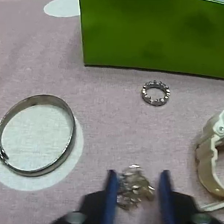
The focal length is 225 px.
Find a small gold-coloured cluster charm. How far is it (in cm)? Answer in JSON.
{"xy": [136, 191], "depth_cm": 12.6}
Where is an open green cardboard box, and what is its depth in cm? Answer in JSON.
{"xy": [206, 49], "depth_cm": 17.1}
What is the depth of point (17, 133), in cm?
14.2
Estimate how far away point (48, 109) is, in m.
0.16
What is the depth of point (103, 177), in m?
0.13
